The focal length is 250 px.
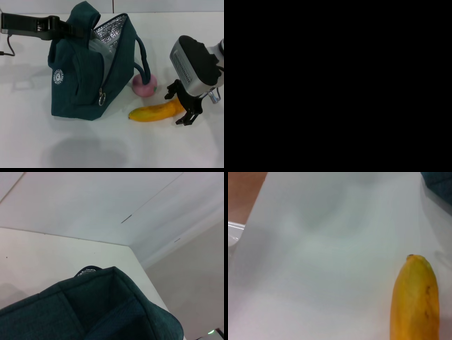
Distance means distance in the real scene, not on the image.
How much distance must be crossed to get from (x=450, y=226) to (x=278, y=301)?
0.183 metres

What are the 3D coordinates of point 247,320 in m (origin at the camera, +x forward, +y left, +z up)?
(0.226, 0.080, -0.056)

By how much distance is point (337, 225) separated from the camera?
25.6cm

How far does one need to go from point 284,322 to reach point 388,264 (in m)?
0.109

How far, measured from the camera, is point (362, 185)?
0.269 m

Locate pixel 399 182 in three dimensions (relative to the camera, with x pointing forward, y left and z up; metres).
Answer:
(0.269, -0.063, 0.078)

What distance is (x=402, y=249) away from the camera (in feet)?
0.810

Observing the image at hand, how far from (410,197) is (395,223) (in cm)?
3.4

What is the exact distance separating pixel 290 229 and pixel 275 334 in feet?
0.328

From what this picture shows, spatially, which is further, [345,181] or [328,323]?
[345,181]

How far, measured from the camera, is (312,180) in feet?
0.893

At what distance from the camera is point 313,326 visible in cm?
22.4

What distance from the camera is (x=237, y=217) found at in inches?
42.07

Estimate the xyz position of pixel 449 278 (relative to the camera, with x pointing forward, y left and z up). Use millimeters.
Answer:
(239, -103, -22)

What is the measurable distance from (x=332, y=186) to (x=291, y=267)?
0.097 metres

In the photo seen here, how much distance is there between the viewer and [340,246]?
249 mm

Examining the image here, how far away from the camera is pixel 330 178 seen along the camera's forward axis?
0.272m

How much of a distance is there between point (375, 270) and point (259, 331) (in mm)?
116

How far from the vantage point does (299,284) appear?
23.8 centimetres
